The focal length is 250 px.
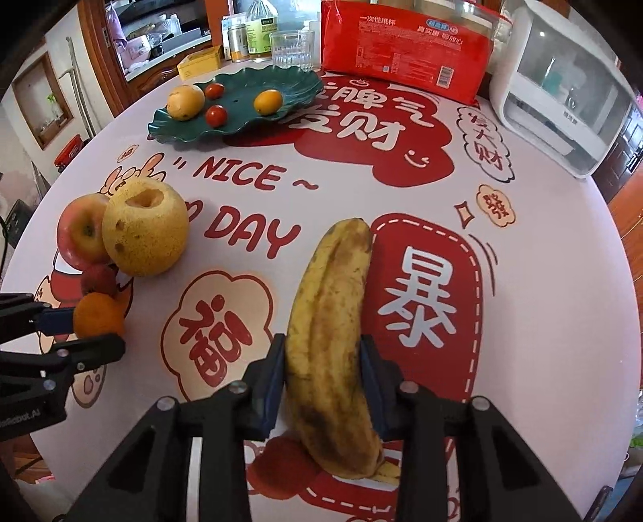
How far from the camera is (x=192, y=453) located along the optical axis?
0.104 meters

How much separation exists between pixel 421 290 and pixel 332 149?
154 mm

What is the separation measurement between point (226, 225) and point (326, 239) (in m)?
0.089

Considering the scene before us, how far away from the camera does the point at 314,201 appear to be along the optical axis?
0.599 ft

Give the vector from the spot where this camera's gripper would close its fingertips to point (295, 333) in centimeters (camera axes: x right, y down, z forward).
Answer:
(-1.3, -1.2, -2.7)

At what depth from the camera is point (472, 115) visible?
28.5 cm

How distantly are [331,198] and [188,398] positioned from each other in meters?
0.173

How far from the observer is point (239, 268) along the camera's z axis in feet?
0.516

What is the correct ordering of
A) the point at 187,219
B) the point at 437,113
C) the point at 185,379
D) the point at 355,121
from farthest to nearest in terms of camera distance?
the point at 437,113 → the point at 355,121 → the point at 187,219 → the point at 185,379

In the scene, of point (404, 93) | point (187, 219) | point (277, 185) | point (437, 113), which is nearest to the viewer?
point (187, 219)

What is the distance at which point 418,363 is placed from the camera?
0.131 m

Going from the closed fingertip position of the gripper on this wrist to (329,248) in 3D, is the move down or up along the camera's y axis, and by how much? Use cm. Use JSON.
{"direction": "up", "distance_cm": 5.0}

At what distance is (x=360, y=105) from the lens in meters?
0.262

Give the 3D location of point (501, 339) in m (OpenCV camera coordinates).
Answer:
(0.126, 0.045, 0.135)

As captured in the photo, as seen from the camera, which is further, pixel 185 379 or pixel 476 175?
pixel 476 175

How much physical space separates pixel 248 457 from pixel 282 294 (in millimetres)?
102

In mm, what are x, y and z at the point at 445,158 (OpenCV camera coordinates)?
(132, -127, 217)

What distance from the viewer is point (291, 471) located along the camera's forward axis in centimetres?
8.3

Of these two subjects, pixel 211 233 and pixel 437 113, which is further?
pixel 437 113

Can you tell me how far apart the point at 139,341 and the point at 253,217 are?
12.6 cm

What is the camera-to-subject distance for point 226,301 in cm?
14.7

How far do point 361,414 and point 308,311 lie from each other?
0.166ft

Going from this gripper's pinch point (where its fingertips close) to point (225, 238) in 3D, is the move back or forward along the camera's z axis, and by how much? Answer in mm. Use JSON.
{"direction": "forward", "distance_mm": 38}

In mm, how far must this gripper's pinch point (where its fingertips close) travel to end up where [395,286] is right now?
59

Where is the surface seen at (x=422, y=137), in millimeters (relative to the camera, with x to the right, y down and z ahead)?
(115, -160, 232)

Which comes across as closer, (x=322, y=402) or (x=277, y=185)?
(x=322, y=402)

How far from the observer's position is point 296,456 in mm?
88
